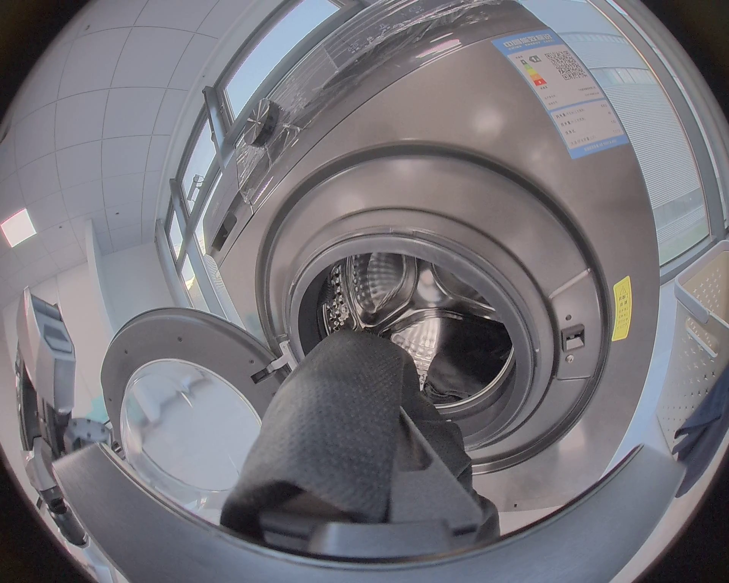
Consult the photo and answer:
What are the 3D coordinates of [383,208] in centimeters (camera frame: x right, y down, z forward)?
(1.7, -7.3, 16.9)

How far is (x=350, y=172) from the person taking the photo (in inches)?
6.50

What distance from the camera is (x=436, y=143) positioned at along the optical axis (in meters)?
0.121

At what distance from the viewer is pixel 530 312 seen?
132mm

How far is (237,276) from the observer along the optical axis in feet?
1.038

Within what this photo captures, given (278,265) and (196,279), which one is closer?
(278,265)

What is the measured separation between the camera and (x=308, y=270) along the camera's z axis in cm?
22.6

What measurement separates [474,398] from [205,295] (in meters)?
2.878

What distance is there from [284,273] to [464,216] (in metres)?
0.228

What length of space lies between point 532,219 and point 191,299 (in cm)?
411.3

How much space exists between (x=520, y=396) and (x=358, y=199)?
25.4cm

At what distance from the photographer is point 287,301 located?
27.3cm

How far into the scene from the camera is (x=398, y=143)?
0.133m

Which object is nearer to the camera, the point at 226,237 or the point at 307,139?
the point at 307,139

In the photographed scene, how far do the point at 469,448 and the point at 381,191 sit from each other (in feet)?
1.082

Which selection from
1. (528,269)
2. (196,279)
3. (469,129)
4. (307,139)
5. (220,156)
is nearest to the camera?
(469,129)

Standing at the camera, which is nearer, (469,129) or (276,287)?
(469,129)

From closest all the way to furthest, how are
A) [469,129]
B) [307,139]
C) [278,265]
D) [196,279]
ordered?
1. [469,129]
2. [307,139]
3. [278,265]
4. [196,279]

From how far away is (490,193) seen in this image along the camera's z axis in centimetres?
12.1

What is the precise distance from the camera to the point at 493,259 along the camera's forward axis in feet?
0.450

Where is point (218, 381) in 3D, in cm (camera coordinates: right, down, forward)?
(-24.1, 15.1, 25.8)

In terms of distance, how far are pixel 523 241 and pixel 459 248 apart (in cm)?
5.0

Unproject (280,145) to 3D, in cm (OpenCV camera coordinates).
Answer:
(-9.3, -15.7, 17.5)
